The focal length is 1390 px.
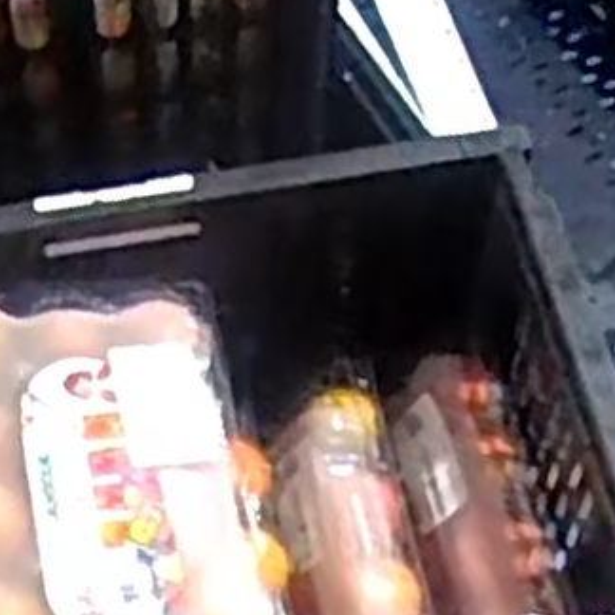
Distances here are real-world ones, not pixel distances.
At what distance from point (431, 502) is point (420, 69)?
32.34 inches

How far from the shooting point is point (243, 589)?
24.28 inches

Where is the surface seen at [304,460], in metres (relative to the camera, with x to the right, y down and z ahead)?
(-0.002, 0.075, 0.687)

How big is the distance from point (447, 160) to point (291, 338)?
11.8 cm

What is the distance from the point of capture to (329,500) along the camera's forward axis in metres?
0.671

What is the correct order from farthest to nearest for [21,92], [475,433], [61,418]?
[21,92] → [475,433] → [61,418]

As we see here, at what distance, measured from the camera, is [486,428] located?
691 mm

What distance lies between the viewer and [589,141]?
137.2 centimetres

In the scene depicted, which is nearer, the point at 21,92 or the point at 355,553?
the point at 355,553

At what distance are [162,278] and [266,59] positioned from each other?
242 millimetres

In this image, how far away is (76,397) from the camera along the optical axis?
24.49 inches

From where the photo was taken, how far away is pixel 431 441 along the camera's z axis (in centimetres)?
68.5

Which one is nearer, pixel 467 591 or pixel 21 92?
pixel 467 591

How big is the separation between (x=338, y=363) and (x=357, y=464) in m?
0.053

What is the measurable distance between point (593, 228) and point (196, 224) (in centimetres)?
71.0

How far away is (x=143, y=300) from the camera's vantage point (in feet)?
2.216

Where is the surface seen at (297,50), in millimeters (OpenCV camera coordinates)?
(-7, -161, 869)

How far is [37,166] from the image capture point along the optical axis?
0.900 metres

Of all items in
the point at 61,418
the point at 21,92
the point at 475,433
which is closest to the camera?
the point at 61,418

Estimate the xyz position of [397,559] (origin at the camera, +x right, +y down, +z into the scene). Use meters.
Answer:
(0.041, 0.117, 0.660)

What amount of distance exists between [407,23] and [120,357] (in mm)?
879

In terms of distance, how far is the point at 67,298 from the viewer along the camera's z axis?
0.669 meters
